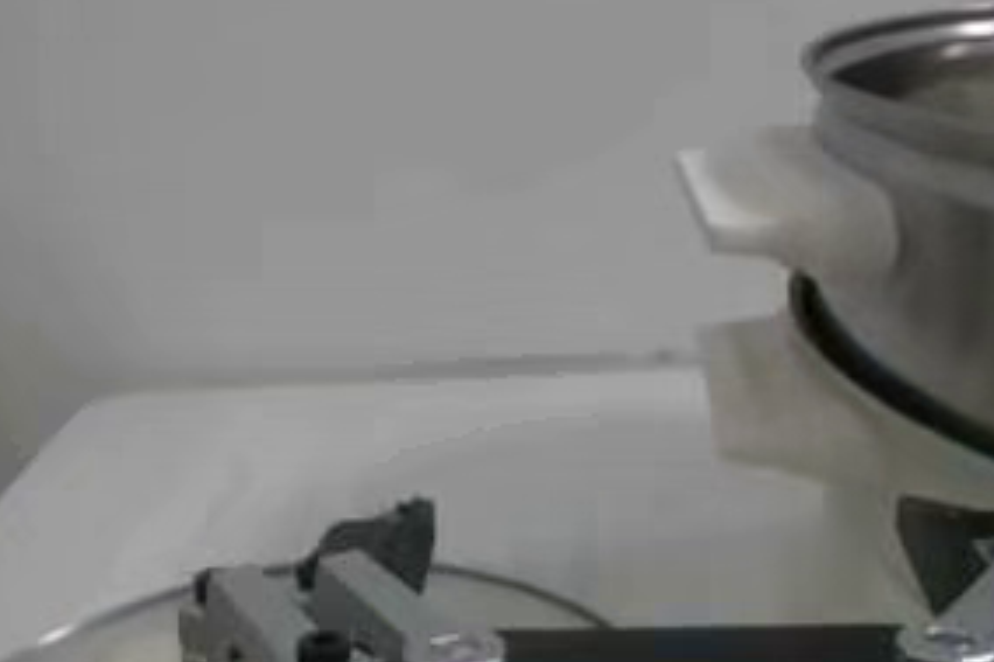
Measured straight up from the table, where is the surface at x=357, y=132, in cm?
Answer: 14.1
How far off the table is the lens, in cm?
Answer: 27.6
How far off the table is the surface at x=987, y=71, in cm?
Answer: 20.2
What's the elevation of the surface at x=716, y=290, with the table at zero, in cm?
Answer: 4.2
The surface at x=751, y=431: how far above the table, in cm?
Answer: 13.2
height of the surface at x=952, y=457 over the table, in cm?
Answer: 14.7
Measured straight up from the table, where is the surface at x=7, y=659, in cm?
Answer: 0.0
